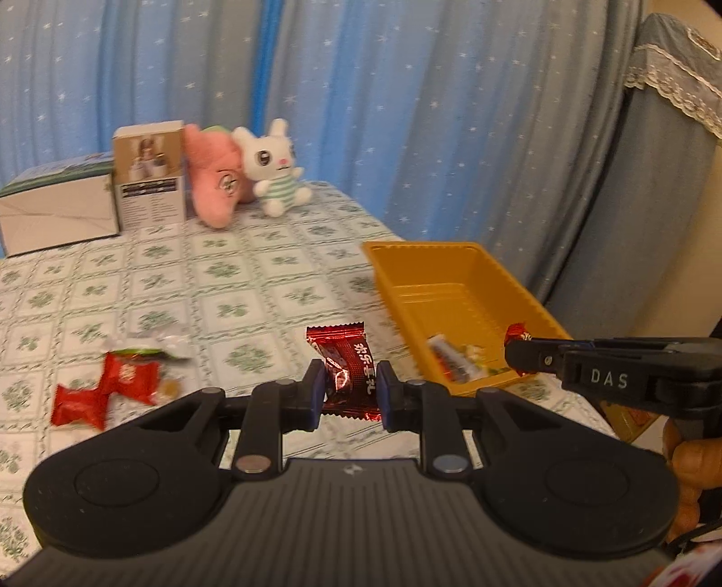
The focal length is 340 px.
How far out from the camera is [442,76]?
779mm

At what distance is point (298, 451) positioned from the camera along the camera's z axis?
276 mm

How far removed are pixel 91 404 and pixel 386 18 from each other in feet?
3.241

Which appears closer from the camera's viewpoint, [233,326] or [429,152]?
[233,326]

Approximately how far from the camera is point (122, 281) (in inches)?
16.26

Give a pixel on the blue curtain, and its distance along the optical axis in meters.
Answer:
(406, 113), 0.858 meters

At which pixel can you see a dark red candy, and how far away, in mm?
(345,368), 152 mm

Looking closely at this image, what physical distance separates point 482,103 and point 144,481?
3.624ft

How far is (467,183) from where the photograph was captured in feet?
3.436

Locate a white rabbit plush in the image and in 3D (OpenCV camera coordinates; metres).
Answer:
[273, 165], at (-0.147, -0.223, 0.590)

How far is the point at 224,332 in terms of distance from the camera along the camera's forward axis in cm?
38.1

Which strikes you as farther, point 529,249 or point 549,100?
point 529,249

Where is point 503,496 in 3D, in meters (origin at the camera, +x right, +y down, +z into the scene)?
(0.027, 0.038, 0.047)

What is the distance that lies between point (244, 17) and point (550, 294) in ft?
4.692

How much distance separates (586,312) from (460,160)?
722 millimetres

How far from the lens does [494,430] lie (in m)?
0.074

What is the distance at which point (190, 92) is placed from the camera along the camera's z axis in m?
0.664

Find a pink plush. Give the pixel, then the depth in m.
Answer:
(215, 181), 0.574 m

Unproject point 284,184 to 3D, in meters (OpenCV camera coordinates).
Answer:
(-0.130, -0.195, 0.625)

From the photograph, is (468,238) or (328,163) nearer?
(328,163)

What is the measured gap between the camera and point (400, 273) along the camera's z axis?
1.659 ft

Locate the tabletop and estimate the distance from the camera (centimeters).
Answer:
(253,289), 45.5 centimeters
